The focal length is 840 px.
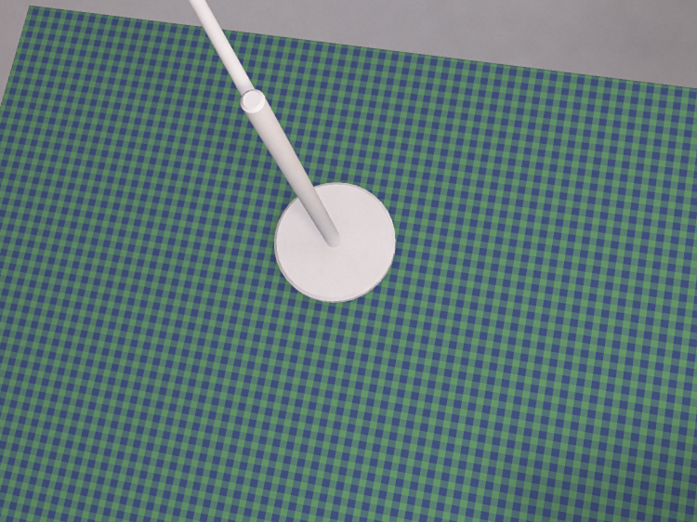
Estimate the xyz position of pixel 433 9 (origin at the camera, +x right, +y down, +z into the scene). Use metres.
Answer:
(0.171, -0.506, 1.698)

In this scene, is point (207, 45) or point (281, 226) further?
point (207, 45)

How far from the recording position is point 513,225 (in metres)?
0.788

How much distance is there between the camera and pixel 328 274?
0.785 m

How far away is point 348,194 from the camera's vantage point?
800 mm

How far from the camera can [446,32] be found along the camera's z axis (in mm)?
1684

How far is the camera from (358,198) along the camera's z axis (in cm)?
79.8

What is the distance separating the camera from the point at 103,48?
0.882 metres

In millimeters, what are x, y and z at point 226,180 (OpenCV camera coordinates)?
(-121, -79, 833)

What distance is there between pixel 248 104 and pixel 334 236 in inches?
11.61

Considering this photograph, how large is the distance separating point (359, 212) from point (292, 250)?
2.86 inches

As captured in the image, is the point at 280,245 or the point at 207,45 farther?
the point at 207,45

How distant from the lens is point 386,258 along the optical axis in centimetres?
78.2

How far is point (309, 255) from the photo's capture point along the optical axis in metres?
0.792

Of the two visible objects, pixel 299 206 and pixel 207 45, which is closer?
pixel 299 206

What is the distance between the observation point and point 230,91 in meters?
0.854

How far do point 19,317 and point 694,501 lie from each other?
25.45 inches

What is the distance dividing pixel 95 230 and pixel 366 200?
273mm

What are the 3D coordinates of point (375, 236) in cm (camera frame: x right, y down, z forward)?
(2.6, -2.3, 78.8)

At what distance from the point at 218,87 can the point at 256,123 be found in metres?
0.387

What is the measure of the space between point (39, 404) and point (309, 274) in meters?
0.288
